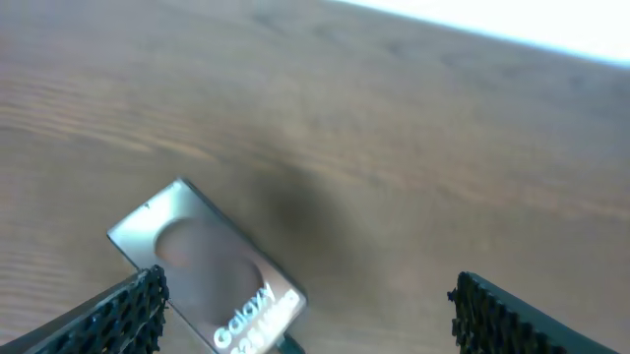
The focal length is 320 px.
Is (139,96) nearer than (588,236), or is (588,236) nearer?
(139,96)

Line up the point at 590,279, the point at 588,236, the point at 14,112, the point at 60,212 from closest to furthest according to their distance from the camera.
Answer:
the point at 60,212 < the point at 14,112 < the point at 590,279 < the point at 588,236

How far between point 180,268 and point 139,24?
0.326 meters

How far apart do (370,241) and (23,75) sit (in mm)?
397

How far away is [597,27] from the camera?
55.2 centimetres

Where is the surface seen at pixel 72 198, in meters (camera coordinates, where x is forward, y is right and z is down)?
(0.277, -0.215, 0.018)

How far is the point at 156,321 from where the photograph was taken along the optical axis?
88mm

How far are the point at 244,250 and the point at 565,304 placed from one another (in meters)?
0.325

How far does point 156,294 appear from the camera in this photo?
0.088 meters

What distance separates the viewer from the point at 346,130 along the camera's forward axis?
38.1 centimetres

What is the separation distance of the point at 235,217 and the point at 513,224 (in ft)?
1.001

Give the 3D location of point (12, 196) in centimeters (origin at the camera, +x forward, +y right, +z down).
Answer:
(26.8, -25.8, 1.6)

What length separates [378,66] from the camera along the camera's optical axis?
455mm

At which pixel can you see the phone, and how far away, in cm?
[206, 265], 26.3 cm

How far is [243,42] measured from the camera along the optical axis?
0.422 metres

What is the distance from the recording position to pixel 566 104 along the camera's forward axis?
50.3 cm

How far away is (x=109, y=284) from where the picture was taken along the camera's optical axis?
24.9 cm

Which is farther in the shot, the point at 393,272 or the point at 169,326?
the point at 393,272
